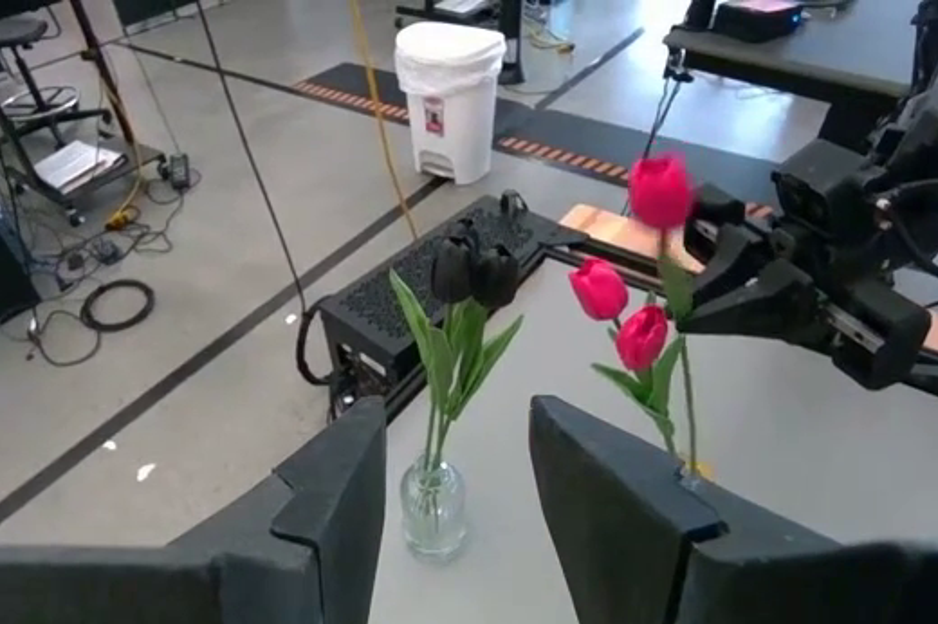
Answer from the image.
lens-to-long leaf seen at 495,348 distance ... 470 mm.
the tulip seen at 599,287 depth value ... 388 mm.
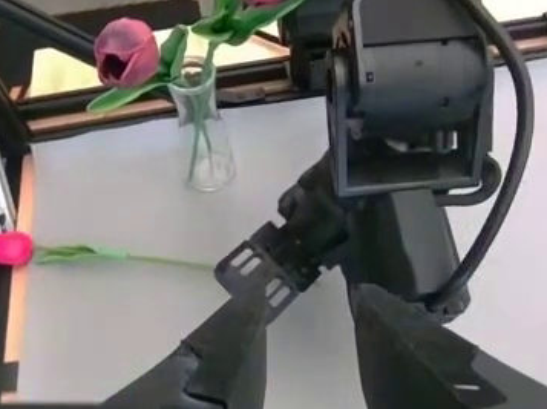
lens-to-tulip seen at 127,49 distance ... 243 mm.
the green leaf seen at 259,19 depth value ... 302 mm.
